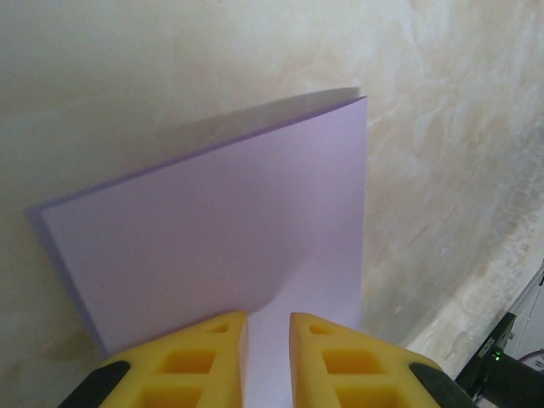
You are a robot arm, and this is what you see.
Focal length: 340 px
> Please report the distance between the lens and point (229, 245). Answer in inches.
It's roughly 3.7 in from the lens.
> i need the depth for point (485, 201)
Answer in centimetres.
It's roughly 24.0 cm from the lens.
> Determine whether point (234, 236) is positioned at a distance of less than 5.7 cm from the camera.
no
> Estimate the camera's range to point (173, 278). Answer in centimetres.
Its depth is about 8.4 cm.
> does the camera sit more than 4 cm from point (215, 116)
yes
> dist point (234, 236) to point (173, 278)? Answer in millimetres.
Roughly 20 mm.
